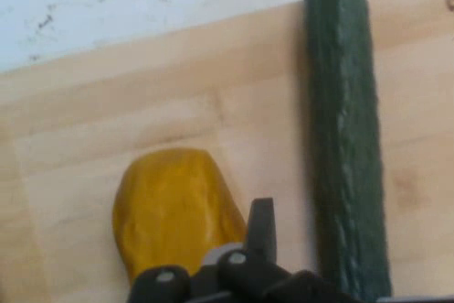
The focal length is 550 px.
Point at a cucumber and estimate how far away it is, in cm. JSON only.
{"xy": [342, 108], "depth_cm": 28.7}
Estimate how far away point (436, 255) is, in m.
0.298
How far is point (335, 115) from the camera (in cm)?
28.7
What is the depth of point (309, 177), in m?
0.313
